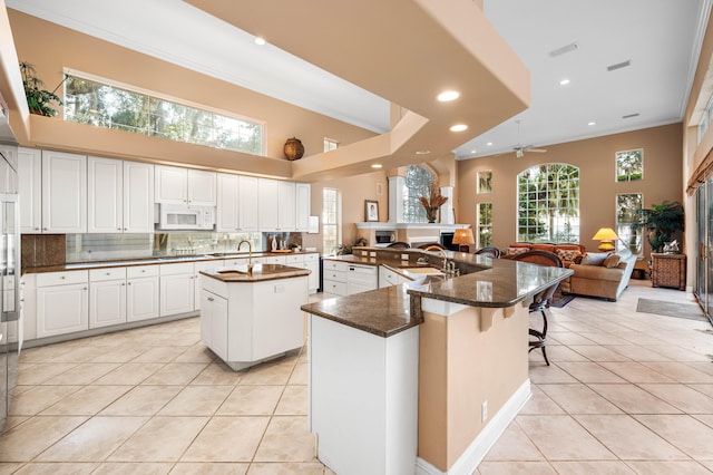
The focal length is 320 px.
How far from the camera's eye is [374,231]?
7.79 meters

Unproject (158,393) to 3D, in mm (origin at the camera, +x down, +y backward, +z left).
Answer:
(1269, -2605, 1614)

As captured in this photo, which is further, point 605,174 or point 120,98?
point 605,174

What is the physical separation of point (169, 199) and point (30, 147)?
58.9 inches

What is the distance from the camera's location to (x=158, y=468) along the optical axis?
178 cm

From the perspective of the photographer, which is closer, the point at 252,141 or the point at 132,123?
the point at 132,123

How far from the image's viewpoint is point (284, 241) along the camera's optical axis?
6398 mm

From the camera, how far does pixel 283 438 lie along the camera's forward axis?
80.3 inches

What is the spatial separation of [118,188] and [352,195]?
4.62 meters

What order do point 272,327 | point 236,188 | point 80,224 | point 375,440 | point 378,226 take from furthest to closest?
point 378,226, point 236,188, point 80,224, point 272,327, point 375,440

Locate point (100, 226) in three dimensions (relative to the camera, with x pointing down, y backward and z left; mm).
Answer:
(-135, -4074, 3264)

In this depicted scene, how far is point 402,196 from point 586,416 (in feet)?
21.9

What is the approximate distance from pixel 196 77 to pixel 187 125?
783 millimetres

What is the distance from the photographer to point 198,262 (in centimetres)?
471

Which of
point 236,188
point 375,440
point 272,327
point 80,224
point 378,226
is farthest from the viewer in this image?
point 378,226

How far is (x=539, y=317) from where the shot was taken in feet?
16.0

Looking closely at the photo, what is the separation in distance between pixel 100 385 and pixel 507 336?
3323mm

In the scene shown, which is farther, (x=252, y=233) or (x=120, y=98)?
(x=252, y=233)

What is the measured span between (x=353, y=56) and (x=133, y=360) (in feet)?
11.5

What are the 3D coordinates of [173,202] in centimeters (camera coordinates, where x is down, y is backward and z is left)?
(-51, -468, 269)

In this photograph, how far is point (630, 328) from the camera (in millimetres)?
4277

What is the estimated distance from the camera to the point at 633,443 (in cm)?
201

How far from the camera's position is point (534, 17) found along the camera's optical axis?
3.94 meters
